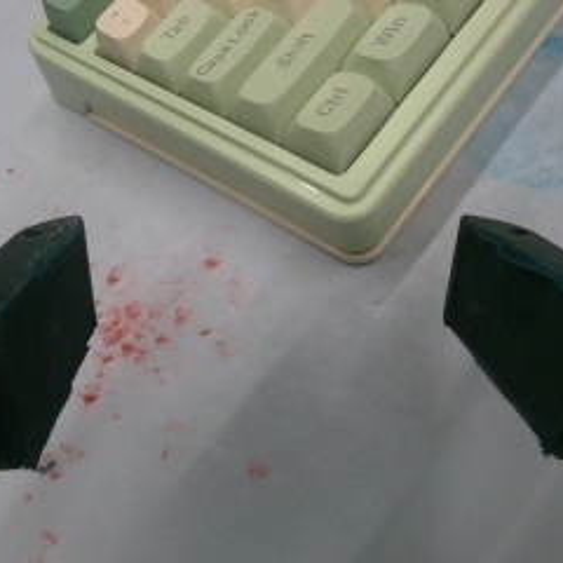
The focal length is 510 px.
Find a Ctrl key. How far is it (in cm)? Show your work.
Location: (338, 111)
Opposite edges: (309, 158), (369, 80)
Size in the image = √((369 - 309)² + (158 - 80)²) = 98 px
Real size ≈ 2.2 cm
Distance = focal length · real size / size in the image = 510 · 2.2 / 98 = 11.4 cm
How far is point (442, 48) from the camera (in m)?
0.124
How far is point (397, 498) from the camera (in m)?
0.106
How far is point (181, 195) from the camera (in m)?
0.161
